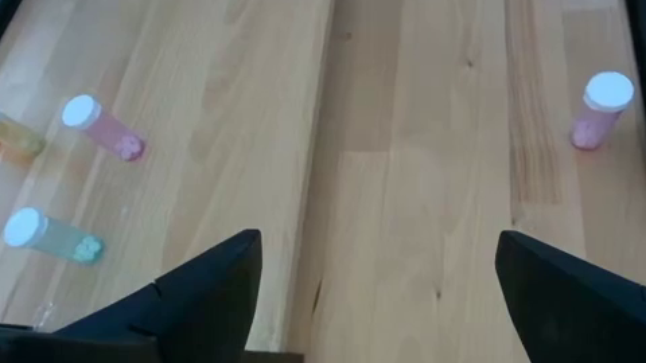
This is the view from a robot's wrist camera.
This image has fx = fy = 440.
[request] So which is further, point (45, 274) or point (415, 235)?
[reply] point (45, 274)
[request] So which is further, point (568, 172) or point (98, 176)?
[reply] point (98, 176)
[request] Could you check if point (347, 265) is closer to the camera than 40 centimeters? Reply YES or NO.
[reply] YES.
